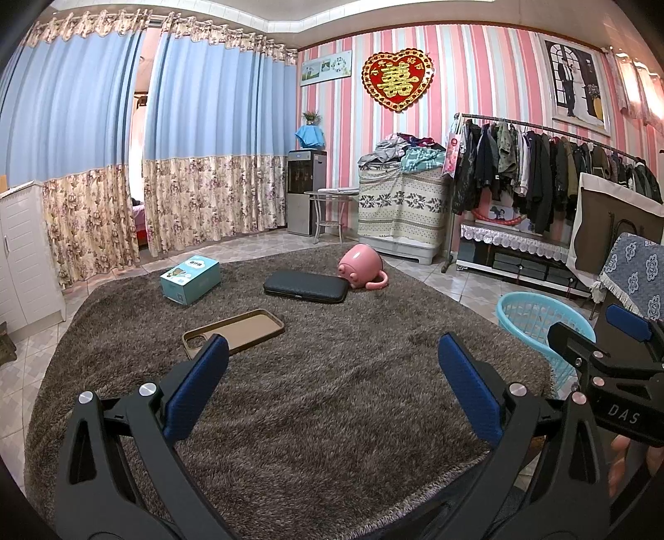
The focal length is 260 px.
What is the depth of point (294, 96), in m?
2.867
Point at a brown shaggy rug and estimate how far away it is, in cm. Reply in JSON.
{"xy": [333, 426], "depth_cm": 21.2}
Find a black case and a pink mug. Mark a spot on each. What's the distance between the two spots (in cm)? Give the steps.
Black case: pixel (314, 287), depth ~ 47.2 cm
Pink mug: pixel (360, 265), depth ~ 49.3 cm
Offset across the image ~ 9.6 cm
Depth offset = 49.3 - 47.2 = 2.1 cm
Straight-line distance = sqrt(offset across the image**2 + depth offset**2) = sqrt(9.6**2 + 2.1**2) = 9.8 cm
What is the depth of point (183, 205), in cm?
219.6
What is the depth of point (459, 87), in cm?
184.3
